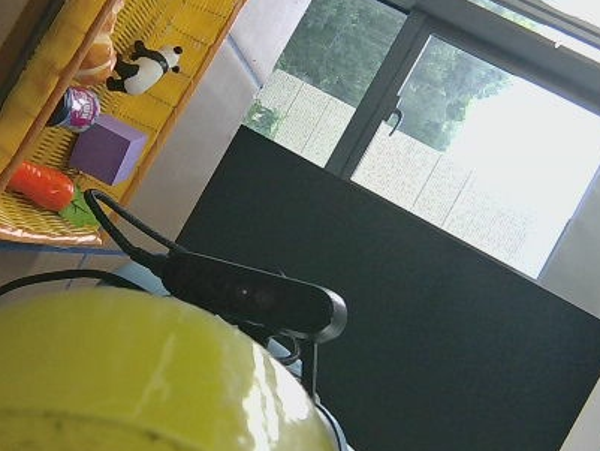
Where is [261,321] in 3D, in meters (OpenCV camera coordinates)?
(-0.022, 0.054, 0.399)

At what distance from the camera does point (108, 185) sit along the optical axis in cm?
81.9

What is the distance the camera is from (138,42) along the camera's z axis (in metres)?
0.824

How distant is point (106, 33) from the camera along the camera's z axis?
0.666 metres

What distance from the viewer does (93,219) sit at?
0.835 metres

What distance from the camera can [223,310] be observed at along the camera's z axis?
0.411 meters

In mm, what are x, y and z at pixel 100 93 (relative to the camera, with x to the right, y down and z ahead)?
(-238, -158, 816)

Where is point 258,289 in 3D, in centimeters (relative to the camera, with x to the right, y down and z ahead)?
(-2.4, 3.7, 40.3)

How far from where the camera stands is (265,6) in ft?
3.968

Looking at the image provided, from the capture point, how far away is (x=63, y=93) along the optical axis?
660 millimetres

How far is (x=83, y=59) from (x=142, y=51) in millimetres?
203

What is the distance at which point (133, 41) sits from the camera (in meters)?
0.818

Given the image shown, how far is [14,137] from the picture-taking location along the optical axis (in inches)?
24.77
